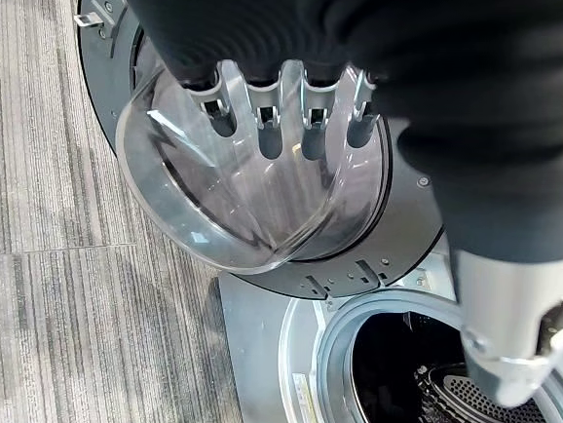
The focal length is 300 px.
I'd like the distance from the camera to point (391, 238). No need to be exact.
Answer: 12 inches.
Please estimate how far point (212, 121) lies from point (302, 227). No need to be exact.
Answer: Straight line: 8 inches.
Give me the depth of point (212, 121). No need to be exact.
Answer: Looks like 6 inches.
